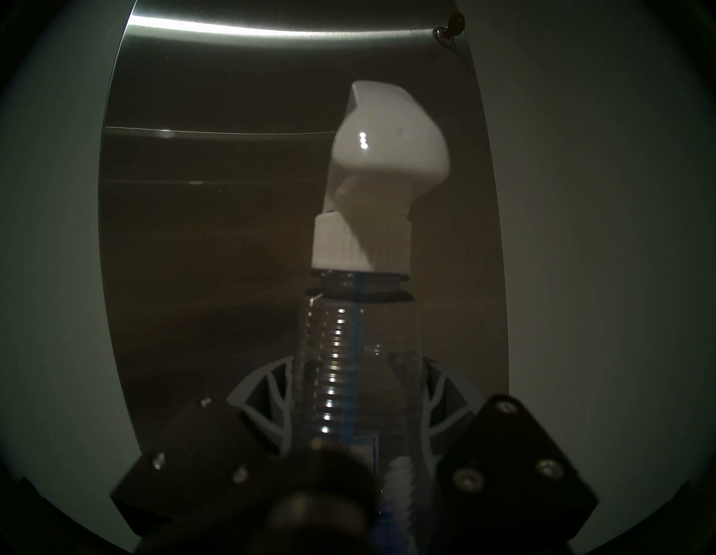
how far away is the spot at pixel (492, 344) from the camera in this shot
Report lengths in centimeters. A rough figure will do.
approximately 24 centimeters

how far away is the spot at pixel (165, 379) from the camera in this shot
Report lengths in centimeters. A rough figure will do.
approximately 15 centimeters

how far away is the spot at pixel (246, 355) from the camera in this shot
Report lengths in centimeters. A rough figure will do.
approximately 17 centimeters

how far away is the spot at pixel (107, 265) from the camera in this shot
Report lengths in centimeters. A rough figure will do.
approximately 14 centimeters

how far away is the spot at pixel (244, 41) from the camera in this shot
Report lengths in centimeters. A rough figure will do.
approximately 16 centimeters

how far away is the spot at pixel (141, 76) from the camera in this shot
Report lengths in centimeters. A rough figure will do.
approximately 14 centimeters

